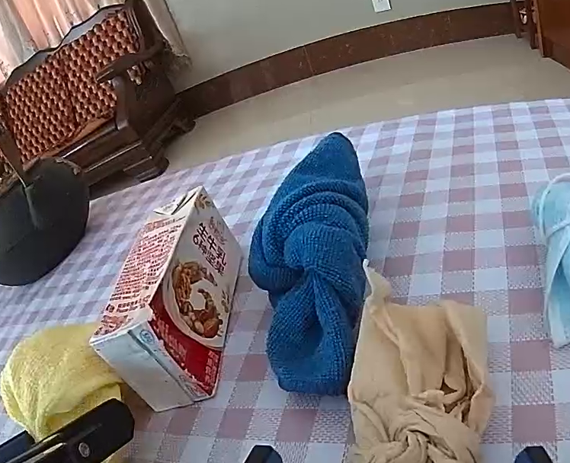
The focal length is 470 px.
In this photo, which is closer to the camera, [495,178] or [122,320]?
[122,320]

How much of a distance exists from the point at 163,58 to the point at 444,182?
8.179 feet

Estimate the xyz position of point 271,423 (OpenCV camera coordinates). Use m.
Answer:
(-0.007, 0.074, 0.173)

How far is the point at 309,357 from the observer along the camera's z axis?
0.561ft

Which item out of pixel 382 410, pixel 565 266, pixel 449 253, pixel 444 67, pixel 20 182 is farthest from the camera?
pixel 444 67

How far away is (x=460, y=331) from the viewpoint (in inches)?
5.28

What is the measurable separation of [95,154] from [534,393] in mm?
2206

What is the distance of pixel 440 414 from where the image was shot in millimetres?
115

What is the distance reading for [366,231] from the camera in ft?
0.690

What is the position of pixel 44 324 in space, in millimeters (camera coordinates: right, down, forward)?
(-202, 63, 346)

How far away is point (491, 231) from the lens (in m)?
0.214

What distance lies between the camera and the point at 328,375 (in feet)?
0.524

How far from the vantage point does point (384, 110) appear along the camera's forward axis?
1.736 meters

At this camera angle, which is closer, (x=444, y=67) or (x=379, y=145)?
(x=379, y=145)

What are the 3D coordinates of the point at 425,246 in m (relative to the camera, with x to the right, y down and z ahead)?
(0.069, 0.007, 0.223)

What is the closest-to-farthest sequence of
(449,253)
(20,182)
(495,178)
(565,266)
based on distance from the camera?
(565,266) → (449,253) → (495,178) → (20,182)

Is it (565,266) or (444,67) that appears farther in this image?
(444,67)

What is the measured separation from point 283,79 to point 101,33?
1059mm

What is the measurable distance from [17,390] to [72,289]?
195mm

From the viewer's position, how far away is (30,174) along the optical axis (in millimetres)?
397

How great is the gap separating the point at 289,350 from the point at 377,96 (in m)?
1.870

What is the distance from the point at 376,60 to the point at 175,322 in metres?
2.475

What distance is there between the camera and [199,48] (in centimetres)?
248.6
